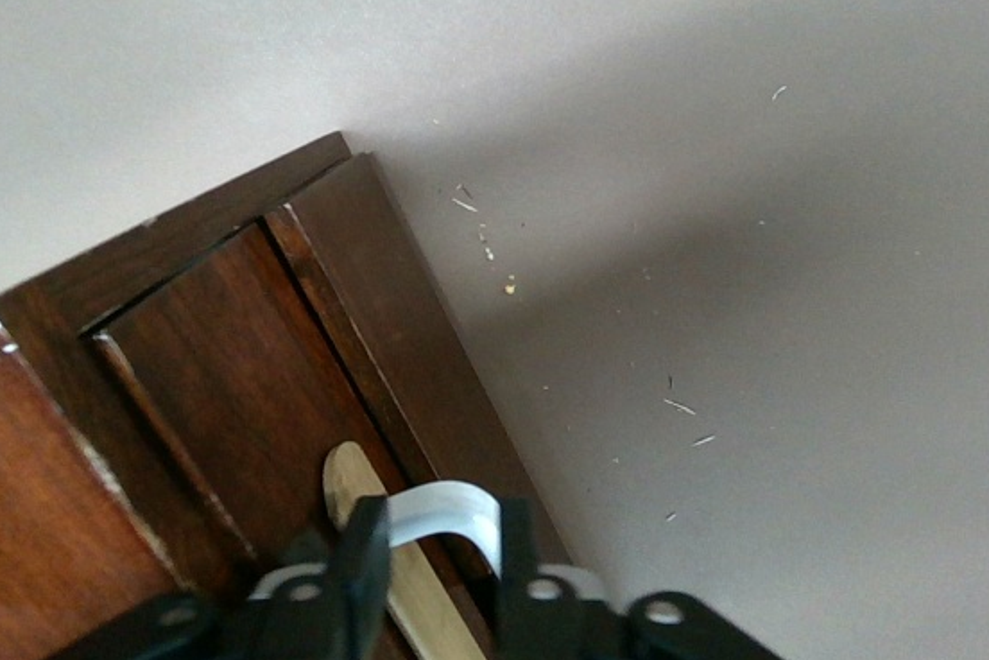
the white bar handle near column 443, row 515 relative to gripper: 0.0 cm to the right, 0.3 cm up, 0.8 cm forward
